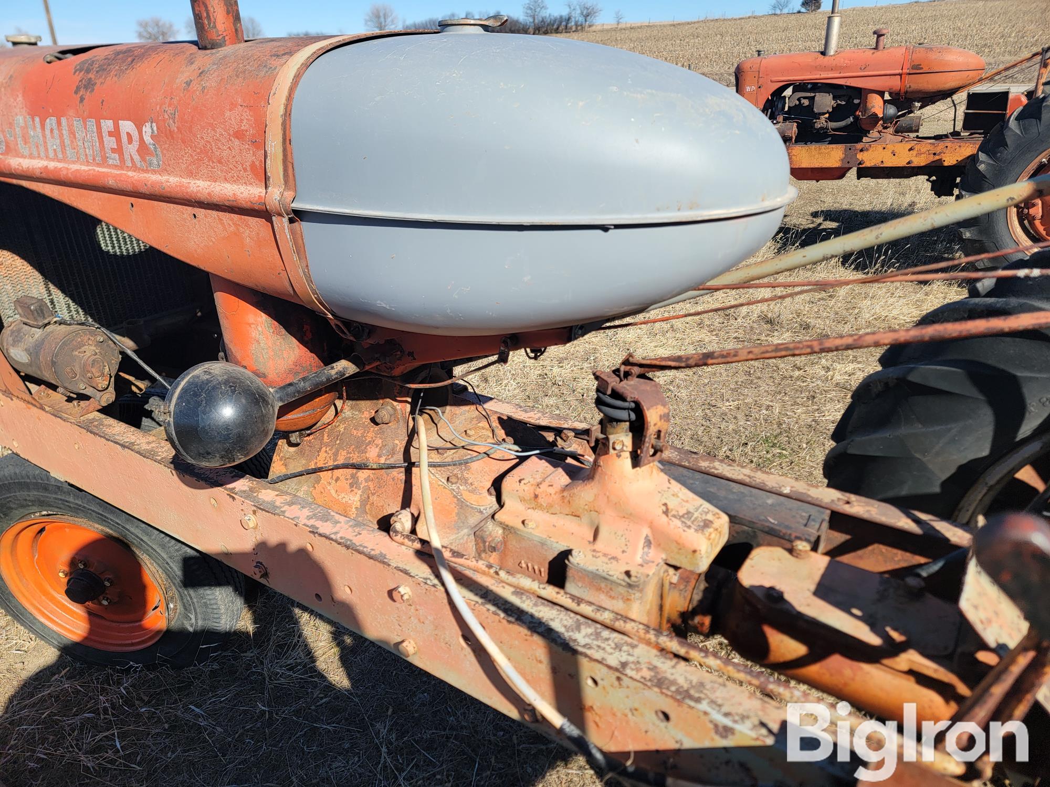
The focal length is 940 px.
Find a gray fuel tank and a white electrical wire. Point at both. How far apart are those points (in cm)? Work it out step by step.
Gray fuel tank: pixel (523, 180), depth ~ 110.0 cm
White electrical wire: pixel (460, 600), depth ~ 123.8 cm
Difference across the image ~ 52.9 cm
Depth difference = 123.8 - 110.0 = 13.8 cm
Total distance = sqrt(difference across the image**2 + depth difference**2) = sqrt(52.9**2 + 13.8**2) = 54.7 cm
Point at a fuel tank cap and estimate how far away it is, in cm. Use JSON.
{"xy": [471, 24], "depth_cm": 133.5}
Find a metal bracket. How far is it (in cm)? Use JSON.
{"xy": [644, 404], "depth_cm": 126.4}
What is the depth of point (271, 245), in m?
1.26
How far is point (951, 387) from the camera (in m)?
1.46
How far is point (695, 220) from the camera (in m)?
1.14
